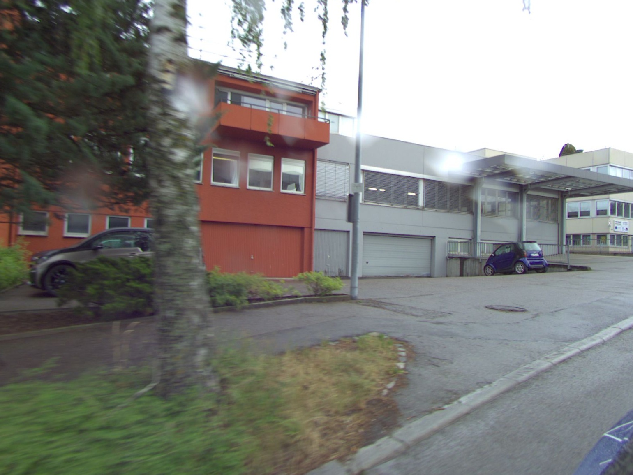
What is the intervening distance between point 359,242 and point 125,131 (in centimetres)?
1766

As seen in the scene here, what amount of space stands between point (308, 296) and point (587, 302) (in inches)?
240

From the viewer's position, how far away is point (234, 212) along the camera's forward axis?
18.8 meters

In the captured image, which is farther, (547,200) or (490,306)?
(547,200)

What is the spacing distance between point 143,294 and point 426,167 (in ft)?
73.4

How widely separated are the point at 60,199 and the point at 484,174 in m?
26.3

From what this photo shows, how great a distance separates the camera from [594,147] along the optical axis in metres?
42.2

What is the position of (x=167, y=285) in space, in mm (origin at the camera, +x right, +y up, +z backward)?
(-2297, -711, -6176)

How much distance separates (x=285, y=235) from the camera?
799 inches

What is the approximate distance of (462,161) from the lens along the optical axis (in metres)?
27.2

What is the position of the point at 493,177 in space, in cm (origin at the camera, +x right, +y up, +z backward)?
(1118, 365, -2665)

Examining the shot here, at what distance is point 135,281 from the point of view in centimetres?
562

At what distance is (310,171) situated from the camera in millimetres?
20814

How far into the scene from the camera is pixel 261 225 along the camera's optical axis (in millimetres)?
19683

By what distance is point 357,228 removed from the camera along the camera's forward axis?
23.0 metres

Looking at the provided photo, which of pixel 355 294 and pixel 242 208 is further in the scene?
pixel 242 208

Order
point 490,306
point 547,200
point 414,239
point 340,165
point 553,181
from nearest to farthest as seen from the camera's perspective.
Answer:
point 490,306
point 340,165
point 414,239
point 553,181
point 547,200

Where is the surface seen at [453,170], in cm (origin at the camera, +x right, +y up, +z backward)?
(853, 406, -2619)

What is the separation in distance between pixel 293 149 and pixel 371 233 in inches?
269

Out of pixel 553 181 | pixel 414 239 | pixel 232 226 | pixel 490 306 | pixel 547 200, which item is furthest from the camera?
pixel 547 200

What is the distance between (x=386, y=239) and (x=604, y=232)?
2910 centimetres

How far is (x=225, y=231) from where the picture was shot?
18.8 metres

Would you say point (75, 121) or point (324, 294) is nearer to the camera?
point (75, 121)
